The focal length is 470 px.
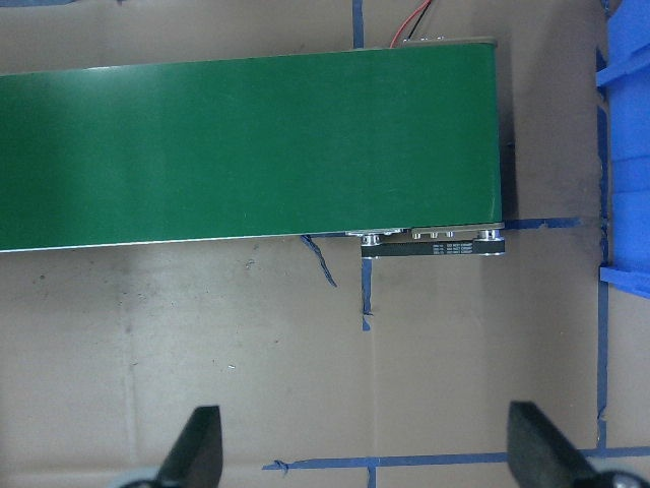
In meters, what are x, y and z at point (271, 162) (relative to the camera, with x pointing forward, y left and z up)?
(0.403, 0.047, 0.070)

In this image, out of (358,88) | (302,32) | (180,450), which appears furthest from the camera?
(302,32)

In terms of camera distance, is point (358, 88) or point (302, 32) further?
point (302, 32)

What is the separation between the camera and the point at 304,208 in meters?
0.403

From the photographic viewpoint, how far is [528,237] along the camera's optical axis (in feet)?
1.551

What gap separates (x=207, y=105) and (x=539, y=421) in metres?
0.356

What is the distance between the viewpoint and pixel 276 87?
39.9 cm

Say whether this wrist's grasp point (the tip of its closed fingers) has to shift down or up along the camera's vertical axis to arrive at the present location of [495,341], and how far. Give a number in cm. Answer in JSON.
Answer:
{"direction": "down", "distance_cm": 4.1}

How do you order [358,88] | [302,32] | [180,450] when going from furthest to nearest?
1. [302,32]
2. [358,88]
3. [180,450]

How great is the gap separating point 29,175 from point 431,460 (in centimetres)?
46.8

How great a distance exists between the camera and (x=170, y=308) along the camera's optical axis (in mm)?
481

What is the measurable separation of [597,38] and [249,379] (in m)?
0.485

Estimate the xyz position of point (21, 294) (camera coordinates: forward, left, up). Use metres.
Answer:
(0.481, 0.312, -0.051)

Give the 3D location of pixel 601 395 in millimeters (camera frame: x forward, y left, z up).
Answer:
(482, -281, -156)

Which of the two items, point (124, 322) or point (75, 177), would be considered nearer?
point (75, 177)

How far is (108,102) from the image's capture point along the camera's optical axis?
1.320 feet

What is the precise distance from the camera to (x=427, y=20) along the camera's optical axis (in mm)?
460

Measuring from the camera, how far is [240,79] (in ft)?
1.307

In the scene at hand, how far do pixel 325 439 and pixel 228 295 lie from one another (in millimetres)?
180

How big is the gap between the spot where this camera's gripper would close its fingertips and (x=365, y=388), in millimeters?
337

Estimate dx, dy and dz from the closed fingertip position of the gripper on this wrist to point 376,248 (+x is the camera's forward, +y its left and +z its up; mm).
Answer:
(266, -33, 54)

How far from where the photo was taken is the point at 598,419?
0.483m

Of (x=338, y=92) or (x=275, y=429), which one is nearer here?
(x=338, y=92)

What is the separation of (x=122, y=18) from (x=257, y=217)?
25.1 cm

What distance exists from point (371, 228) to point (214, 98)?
6.79 inches

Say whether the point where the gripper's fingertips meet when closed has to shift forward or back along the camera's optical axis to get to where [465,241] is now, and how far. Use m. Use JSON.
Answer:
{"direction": "forward", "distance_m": 0.245}

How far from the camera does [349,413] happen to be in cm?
48.6
